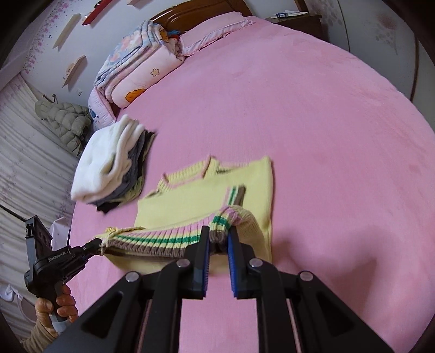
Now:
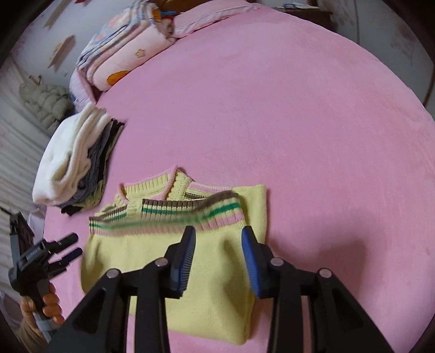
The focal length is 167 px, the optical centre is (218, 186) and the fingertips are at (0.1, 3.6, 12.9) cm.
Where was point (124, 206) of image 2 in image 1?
[167, 190]
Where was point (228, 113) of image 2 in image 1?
[242, 118]
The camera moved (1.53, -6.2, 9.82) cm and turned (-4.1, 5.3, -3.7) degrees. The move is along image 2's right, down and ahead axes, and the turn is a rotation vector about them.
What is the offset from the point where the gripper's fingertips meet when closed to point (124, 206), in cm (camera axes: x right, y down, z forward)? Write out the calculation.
Same point in image 1: (167, 190)
Lens distortion: too large to triangulate
Estimated depth ≈ 22.5 cm
Right of the camera ≈ -14.4 cm
Down from the camera ≈ 3.1 cm
Offset = (right, down, depth) − fingertips = (-14.4, 3.1, 22.5) − (0.1, 3.6, 12.9) = (-14.5, -0.5, 9.6) cm
Would closing now pinch that exact spot? no
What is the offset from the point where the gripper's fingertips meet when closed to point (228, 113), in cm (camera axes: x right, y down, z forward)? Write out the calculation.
Same point in image 1: (242, 118)
Lens distortion: small
With the camera's turn undone = (242, 118) rotated by (4.1, -5.3, 3.7) degrees = (232, 106)
Parallax in y = 106 − 113 = -7 px, too small to triangulate
Estimated depth ≈ 24.7 cm
Right of the camera ≈ 1.6 cm
Down from the camera ≈ -11.6 cm
Offset = (right, down, depth) − fingertips = (1.6, -11.6, 24.7) − (0.1, 3.6, 12.9) = (1.5, -15.2, 11.8) cm
Would closing now pinch that exact spot? no
